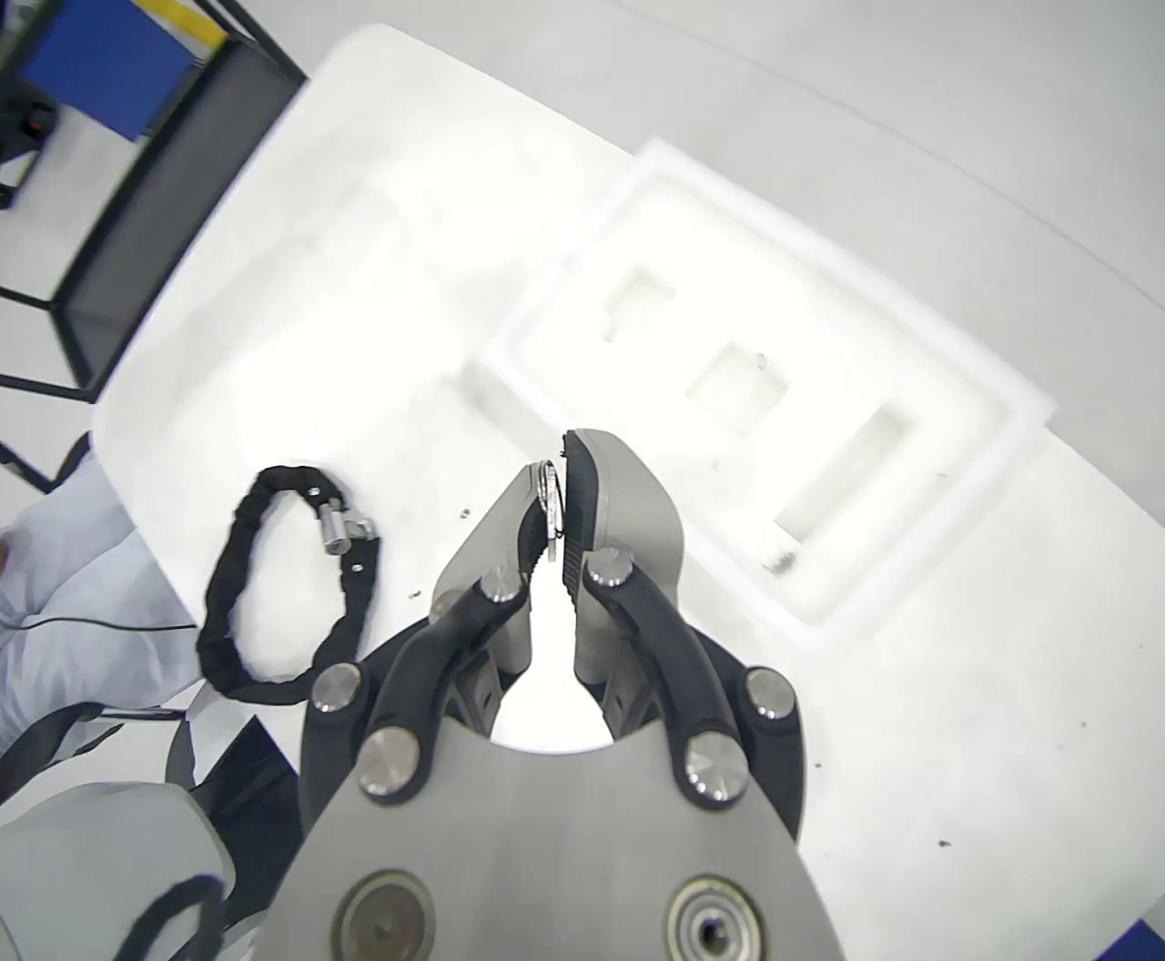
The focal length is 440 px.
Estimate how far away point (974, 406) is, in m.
0.239
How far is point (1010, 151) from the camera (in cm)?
76.3
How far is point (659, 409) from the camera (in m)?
0.293
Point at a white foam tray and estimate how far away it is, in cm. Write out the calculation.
Position in the image: (819, 425)
Opposite edges: (560, 257), (947, 537)
Apparent size = sqrt((947 - 560)**2 + (537 - 257)**2) = 478 px
Physical size ~ 30.7 cm
Distance = focal length * physical size / apparent size = 440 * 30.7 / 478 = 28.3 cm
